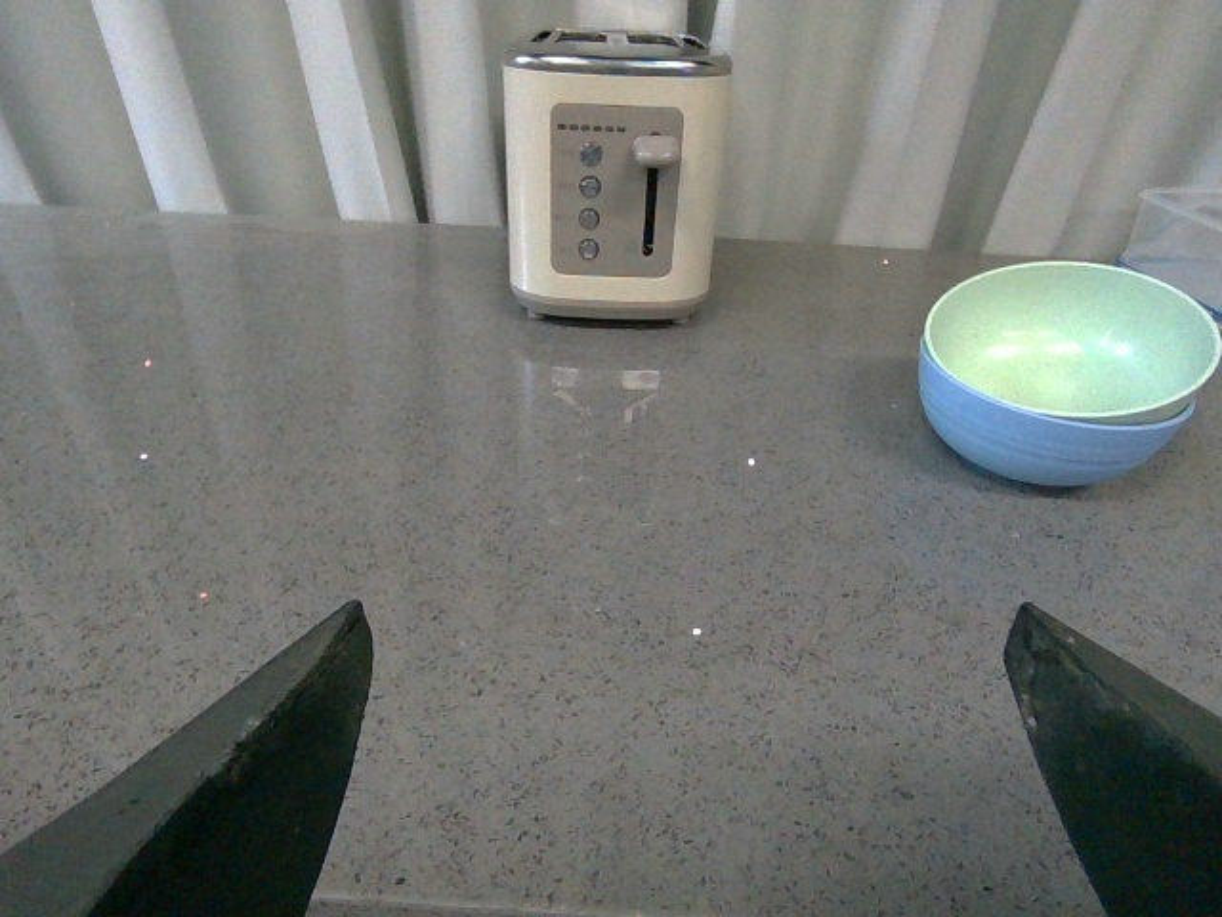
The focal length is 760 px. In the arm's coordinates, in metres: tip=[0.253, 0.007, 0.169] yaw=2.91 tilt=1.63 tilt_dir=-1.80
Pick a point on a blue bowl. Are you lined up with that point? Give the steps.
Blue bowl: pixel (1028, 447)
Going straight down, the gripper lands: below the image
Offset right in the image ≈ 0.199 m
Offset up in the image ≈ 0.254 m
Image right, in the arm's axes = (cos(yaw), sin(yaw)) = (cos(2.91), sin(2.91)) = (-0.973, 0.230)
Image up, in the arm's axes = (-sin(yaw), cos(yaw)) = (-0.230, -0.973)
Move = offset right × image right + offset up × image up = 0.199 × (-0.973, 0.230) + 0.254 × (-0.230, -0.973) = (-0.252, -0.201) m
Target = tip + move = (0.253, 0.007) + (-0.252, -0.201) = (0.001, -0.194) m
Distance to move = √((-0.252)² + (-0.201)²) = 0.322 m
Lined up (within 0.02 m)? 0.322 ≥ 0.02, so no
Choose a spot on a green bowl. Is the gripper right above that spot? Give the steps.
Green bowl: pixel (1058, 339)
Going straight down, the gripper lands: below the image
Offset right in the image ≈ 0.258 m
Offset up in the image ≈ 0.353 m
Image right, in the arm's axes = (cos(yaw), sin(yaw)) = (cos(2.91), sin(2.91)) = (-0.973, 0.230)
Image up, in the arm's axes = (-sin(yaw), cos(yaw)) = (-0.230, -0.973)
Move = offset right × image right + offset up × image up = 0.258 × (-0.973, 0.230) + 0.353 × (-0.230, -0.973) = (-0.332, -0.284) m
Target = tip + move = (0.253, 0.007) + (-0.332, -0.284) = (-0.079, -0.277) m
Distance to move = √((-0.332)² + (-0.284)²) = 0.437 m
Lined up (within 0.02 m)? 0.437 ≥ 0.02, so no
